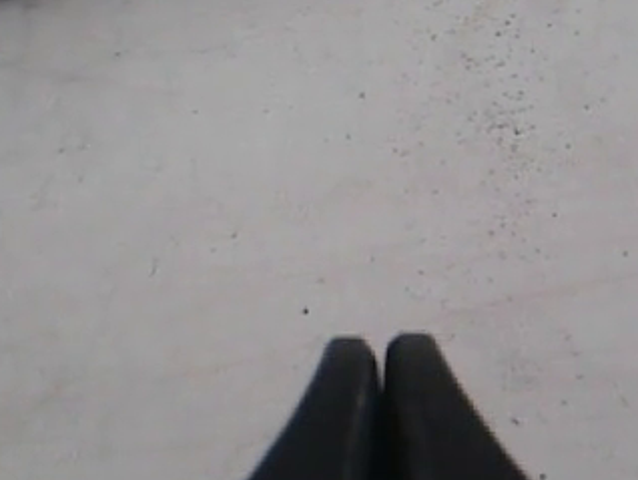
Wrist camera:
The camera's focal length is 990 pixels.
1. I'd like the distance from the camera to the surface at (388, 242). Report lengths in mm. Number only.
237
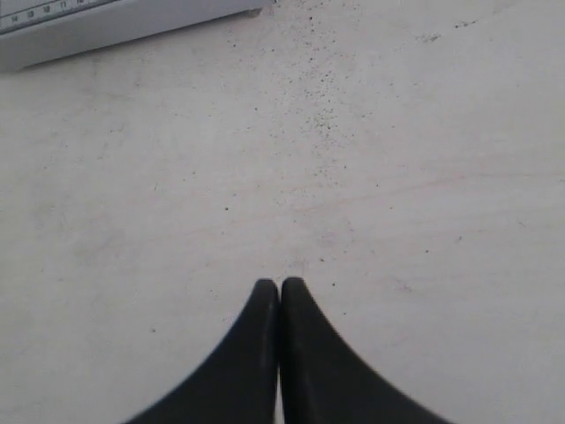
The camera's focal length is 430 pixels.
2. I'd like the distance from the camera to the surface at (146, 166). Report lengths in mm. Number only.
239
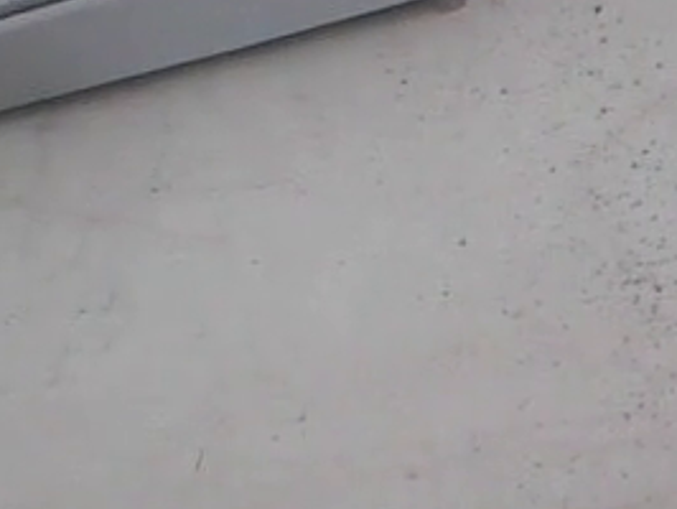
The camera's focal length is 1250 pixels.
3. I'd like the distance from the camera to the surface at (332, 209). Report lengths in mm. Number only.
261
